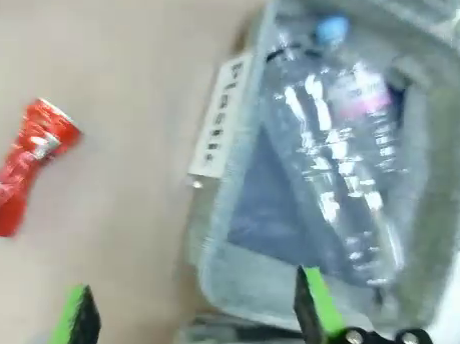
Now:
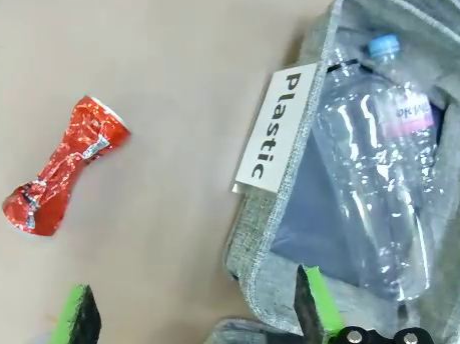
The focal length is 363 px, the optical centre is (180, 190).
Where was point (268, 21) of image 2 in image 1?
[215, 17]
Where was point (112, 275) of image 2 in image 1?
[73, 274]
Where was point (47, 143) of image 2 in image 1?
[6, 149]
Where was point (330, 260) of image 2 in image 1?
[290, 247]
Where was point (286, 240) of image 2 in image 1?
[247, 231]
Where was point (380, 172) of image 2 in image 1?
[336, 156]
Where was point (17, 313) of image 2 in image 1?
out of view
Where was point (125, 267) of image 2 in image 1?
[85, 266]
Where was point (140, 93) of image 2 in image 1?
[92, 95]
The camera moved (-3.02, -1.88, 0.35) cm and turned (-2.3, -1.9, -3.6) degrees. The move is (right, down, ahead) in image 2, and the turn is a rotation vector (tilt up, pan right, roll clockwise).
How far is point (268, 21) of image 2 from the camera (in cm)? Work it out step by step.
In image 1: (215, 17)
Lens distortion: too large to triangulate
Depth ~ 33.4 cm
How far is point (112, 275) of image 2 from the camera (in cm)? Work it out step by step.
In image 1: (73, 274)
Lens distortion: too large to triangulate
Depth ~ 32.4 cm
